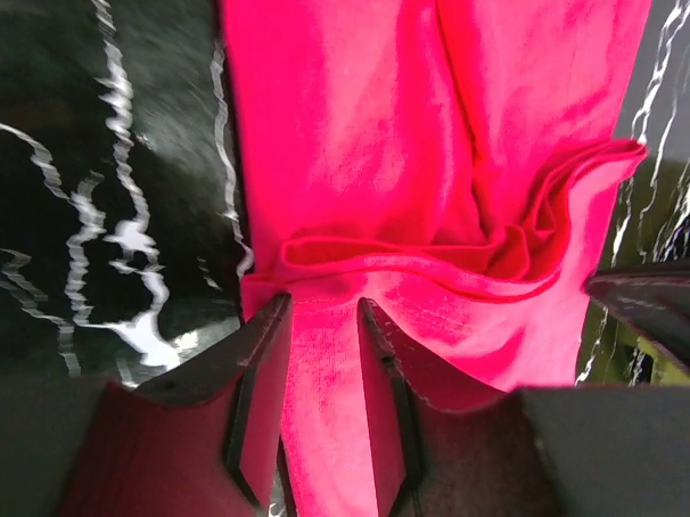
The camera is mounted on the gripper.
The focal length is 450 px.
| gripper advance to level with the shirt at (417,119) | 5.3 centimetres |
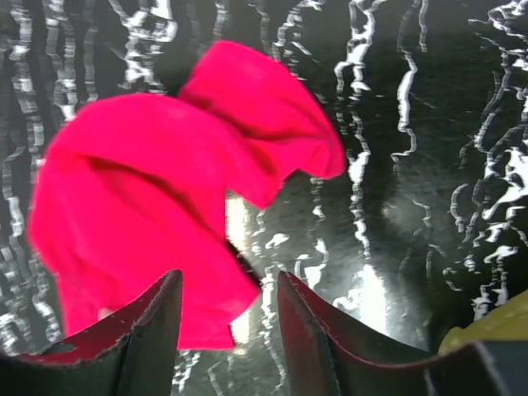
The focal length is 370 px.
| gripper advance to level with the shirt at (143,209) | 17.4 centimetres |
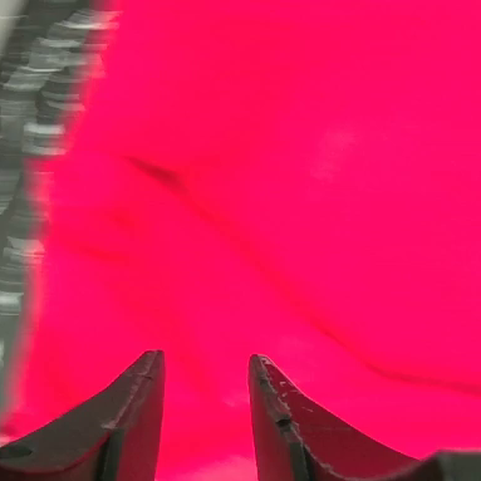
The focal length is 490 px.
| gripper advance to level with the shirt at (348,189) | 14.4 centimetres |
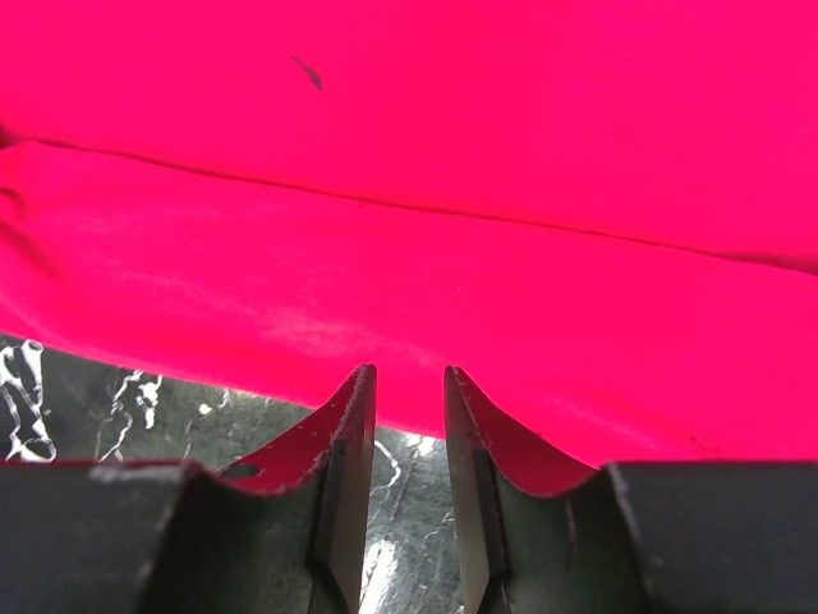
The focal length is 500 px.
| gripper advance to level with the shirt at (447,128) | 11.8 centimetres |
